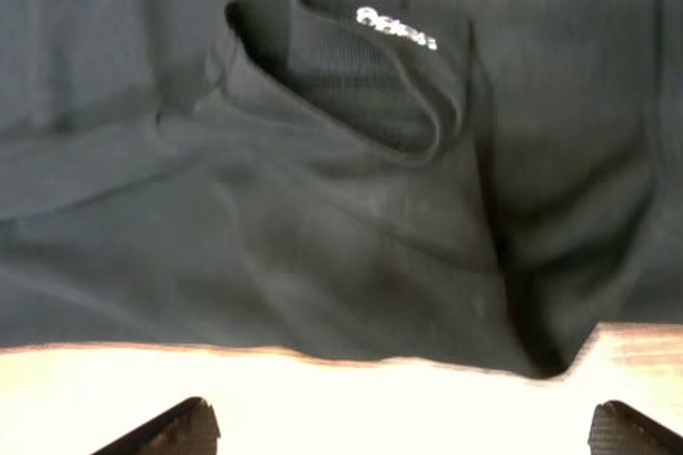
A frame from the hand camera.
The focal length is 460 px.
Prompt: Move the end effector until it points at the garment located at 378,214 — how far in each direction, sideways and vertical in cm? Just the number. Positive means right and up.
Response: (-1.1, +0.6)

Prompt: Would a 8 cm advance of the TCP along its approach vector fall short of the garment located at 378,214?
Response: Yes

